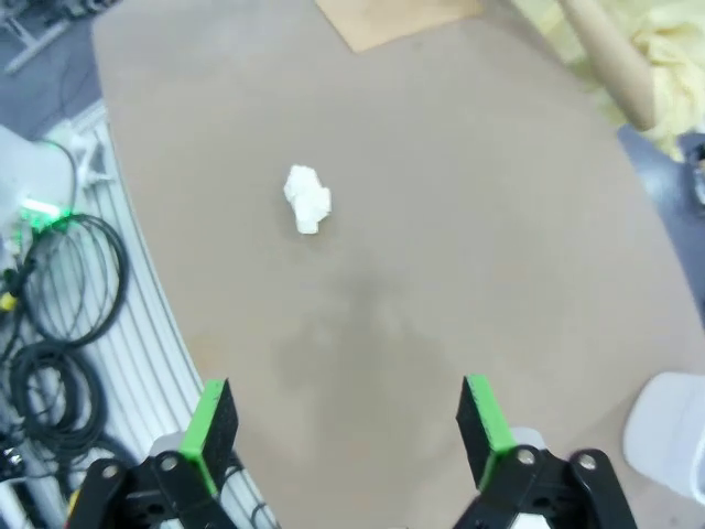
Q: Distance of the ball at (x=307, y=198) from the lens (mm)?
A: Estimated at 408 millimeters.
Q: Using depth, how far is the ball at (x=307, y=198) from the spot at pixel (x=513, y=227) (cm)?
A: Close to 22.5 centimeters.
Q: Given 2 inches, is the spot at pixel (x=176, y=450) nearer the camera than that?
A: No
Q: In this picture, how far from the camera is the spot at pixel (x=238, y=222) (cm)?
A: I'd say 42.2 centimeters.
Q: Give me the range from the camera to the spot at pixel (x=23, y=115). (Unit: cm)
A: The depth is 144.6 centimeters.
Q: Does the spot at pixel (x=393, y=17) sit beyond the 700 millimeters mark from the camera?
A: No
